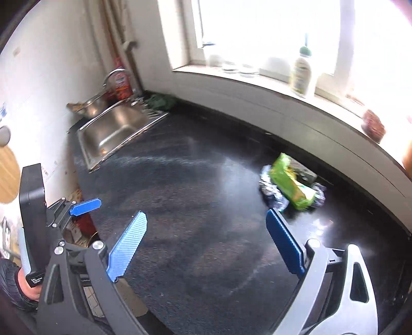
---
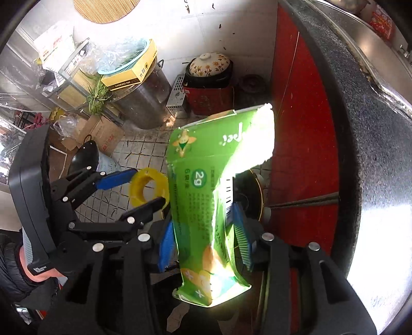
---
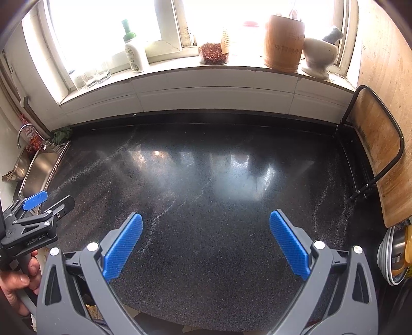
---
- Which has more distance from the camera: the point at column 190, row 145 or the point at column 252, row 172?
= point at column 190, row 145
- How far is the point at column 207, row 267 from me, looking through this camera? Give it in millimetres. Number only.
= 258
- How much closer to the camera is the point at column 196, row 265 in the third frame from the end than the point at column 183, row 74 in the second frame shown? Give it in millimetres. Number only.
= 697
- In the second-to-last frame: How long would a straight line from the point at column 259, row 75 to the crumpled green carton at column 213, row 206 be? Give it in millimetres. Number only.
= 962
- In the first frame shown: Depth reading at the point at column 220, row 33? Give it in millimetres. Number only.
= 365
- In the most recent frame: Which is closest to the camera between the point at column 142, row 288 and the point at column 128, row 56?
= point at column 142, row 288
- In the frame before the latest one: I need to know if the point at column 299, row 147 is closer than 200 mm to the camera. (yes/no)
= no
